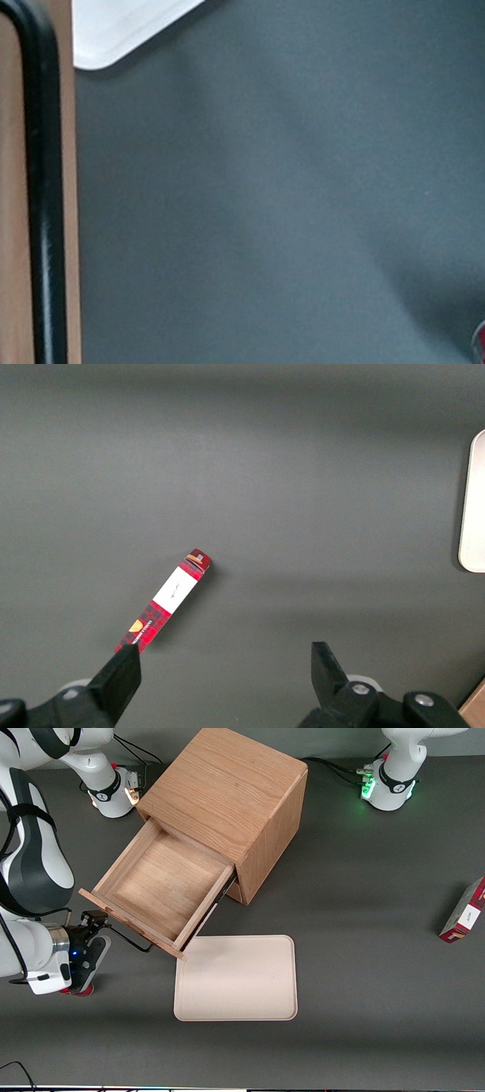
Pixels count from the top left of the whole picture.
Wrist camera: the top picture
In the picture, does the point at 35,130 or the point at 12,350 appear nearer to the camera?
the point at 35,130

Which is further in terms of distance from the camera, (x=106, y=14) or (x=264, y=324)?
(x=264, y=324)

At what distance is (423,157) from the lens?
414 millimetres

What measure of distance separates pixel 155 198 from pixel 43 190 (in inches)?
10.93

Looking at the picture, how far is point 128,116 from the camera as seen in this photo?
43.6cm

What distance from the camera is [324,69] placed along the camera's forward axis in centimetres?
41.0

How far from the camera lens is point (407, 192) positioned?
42.0 centimetres

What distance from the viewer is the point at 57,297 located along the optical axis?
0.597ft

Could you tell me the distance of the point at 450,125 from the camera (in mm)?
407

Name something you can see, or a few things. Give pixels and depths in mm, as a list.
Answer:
- handle (43,241): 174 mm

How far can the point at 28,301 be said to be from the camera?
0.230 metres

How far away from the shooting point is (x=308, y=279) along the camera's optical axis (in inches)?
17.46

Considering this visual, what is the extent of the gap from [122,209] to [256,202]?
10.0 centimetres

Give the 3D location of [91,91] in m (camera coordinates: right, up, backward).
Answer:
(-0.109, 0.065, -0.435)

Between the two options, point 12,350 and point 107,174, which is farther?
point 107,174

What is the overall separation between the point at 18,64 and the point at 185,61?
220 mm

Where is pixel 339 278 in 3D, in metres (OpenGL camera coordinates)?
(0.065, -0.067, -0.440)

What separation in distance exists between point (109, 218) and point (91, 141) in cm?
5.9
